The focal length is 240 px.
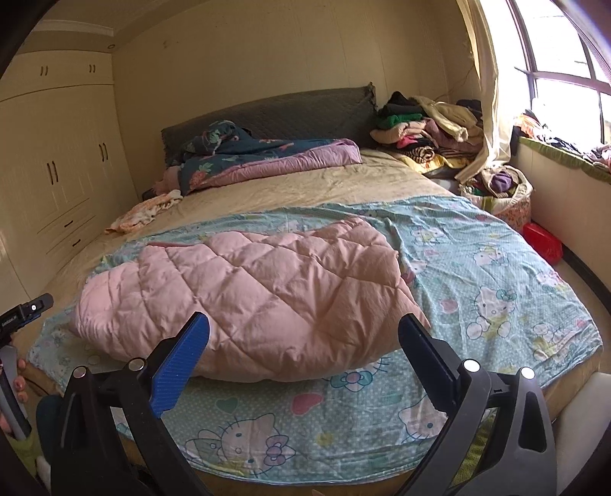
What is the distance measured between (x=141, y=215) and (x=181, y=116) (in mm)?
1634

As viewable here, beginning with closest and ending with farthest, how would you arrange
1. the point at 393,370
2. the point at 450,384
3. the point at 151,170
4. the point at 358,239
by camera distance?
the point at 450,384 < the point at 393,370 < the point at 358,239 < the point at 151,170

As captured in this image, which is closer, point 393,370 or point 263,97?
point 393,370

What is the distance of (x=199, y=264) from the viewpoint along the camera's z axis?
34.1 centimetres

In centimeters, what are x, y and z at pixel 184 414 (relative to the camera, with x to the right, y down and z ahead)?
(-15.8, 21.7, 22.3)

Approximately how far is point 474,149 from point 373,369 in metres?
1.885

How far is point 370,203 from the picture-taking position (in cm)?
73.1

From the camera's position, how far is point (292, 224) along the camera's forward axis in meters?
0.674

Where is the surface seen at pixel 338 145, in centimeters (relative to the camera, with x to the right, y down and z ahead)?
(22.5, -67.9, 139.4)

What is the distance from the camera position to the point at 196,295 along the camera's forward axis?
279 millimetres

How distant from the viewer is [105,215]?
1.902 metres

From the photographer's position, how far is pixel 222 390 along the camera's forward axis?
9.99 inches

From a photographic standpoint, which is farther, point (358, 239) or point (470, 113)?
point (470, 113)

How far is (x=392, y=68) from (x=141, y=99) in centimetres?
286.9

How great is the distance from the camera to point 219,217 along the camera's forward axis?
79.1cm

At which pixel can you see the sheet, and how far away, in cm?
(477, 267), 36.8 cm

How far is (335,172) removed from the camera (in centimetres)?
119.5

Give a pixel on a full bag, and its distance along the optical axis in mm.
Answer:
[500,191], 1075 mm

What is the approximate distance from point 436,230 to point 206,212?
87.9 centimetres
